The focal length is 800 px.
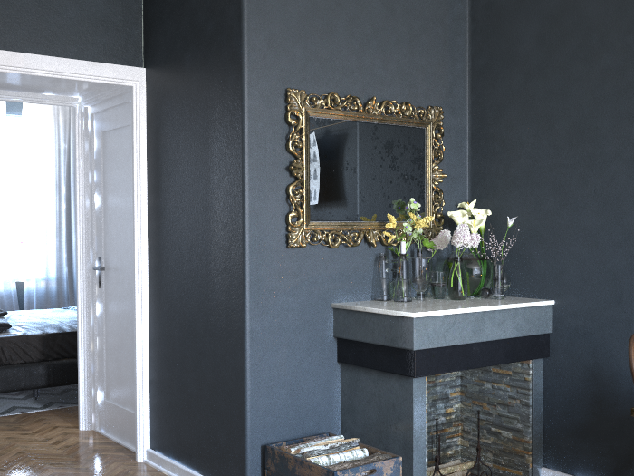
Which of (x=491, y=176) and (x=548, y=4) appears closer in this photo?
(x=548, y=4)

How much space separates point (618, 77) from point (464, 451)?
86.6 inches

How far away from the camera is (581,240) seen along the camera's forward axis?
13.2 feet

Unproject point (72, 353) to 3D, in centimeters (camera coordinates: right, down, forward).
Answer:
(-191, 90, 631)

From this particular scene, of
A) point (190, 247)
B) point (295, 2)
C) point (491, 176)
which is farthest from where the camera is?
point (491, 176)

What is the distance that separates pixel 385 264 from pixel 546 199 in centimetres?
92

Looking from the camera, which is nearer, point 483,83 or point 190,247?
point 190,247

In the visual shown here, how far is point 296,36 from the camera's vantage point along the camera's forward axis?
394 centimetres

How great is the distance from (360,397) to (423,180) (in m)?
1.25

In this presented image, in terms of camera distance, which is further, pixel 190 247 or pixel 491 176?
pixel 491 176

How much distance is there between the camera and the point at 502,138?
175 inches

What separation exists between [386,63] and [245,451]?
6.95 feet

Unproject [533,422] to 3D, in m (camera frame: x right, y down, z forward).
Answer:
(1.13, 0.96, 4.16)

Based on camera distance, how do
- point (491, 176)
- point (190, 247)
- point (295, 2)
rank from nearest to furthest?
point (295, 2)
point (190, 247)
point (491, 176)

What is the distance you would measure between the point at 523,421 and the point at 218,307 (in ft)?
5.60

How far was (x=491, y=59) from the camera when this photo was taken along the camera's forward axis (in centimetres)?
450

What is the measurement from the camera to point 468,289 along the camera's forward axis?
14.1 feet

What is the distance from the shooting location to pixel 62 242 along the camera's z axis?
353 inches

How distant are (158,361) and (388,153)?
5.74 feet

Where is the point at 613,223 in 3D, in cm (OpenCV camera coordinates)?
(144, -7, 387)

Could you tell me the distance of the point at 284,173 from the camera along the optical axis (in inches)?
154

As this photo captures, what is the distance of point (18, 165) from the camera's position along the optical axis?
914 cm

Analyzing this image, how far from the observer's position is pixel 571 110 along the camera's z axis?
406cm
